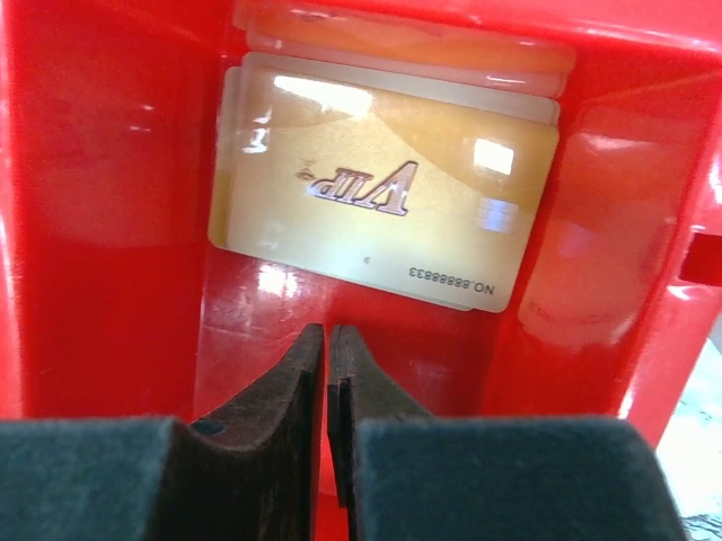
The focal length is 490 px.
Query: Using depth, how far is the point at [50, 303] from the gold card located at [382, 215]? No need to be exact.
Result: 0.08 m
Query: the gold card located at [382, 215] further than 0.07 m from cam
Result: yes
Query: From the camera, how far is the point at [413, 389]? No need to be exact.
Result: 0.16 m
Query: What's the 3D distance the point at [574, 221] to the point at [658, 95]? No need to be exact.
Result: 0.03 m
